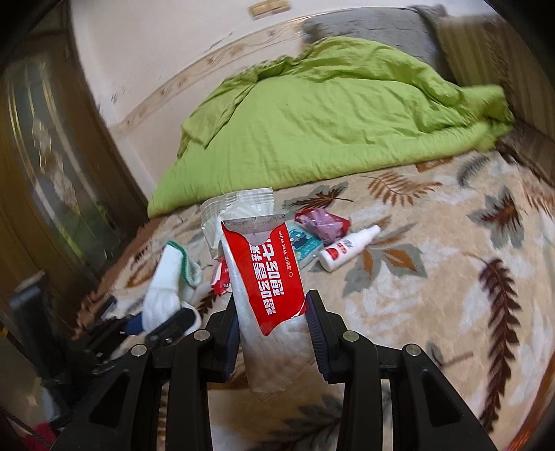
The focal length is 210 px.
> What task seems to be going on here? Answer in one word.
Tidying
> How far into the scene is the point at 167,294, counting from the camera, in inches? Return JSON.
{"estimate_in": 6.7}
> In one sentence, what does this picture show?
It shows black grippers handling small packaged items over a bed with leaf-patterned bedding and a bright green cloth.
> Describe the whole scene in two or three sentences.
A black gripper holds a white and red packet above a bed covered with leaf-patterned bedding. Several other small items, including colorful packets and a white tube-like container, lie in a group behind it. A bright green cloth is spread across the far part of the bed, and another black gripper is partly visible on the left.
